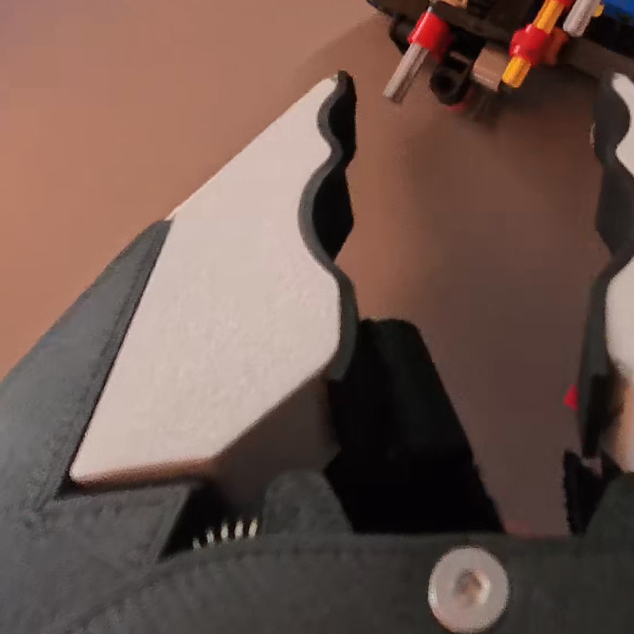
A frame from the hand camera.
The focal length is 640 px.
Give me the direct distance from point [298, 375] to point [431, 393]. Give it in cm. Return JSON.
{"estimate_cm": 10.6}
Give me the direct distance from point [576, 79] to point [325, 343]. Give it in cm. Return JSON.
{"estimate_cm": 11.8}
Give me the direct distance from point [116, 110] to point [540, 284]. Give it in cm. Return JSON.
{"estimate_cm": 13.8}
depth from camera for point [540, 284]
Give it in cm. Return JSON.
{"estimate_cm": 16.2}
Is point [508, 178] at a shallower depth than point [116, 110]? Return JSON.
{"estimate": true}
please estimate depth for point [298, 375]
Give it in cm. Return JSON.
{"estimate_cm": 7.6}
